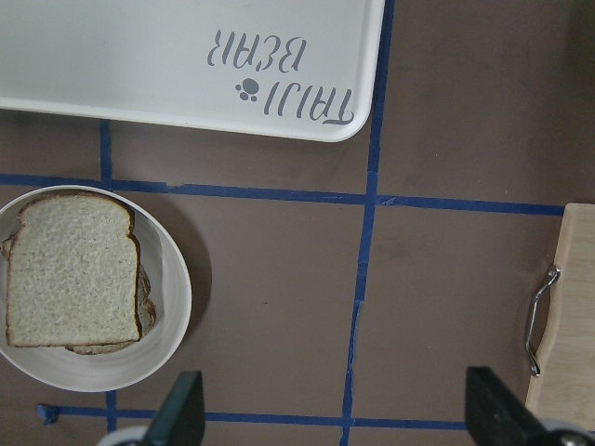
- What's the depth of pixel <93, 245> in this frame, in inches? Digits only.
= 14.6
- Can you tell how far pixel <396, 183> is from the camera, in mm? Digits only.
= 406
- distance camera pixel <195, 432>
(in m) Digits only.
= 0.136
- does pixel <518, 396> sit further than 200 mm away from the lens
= Yes.
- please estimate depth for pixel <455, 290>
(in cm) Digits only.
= 42.9
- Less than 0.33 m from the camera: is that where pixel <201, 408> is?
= Yes.
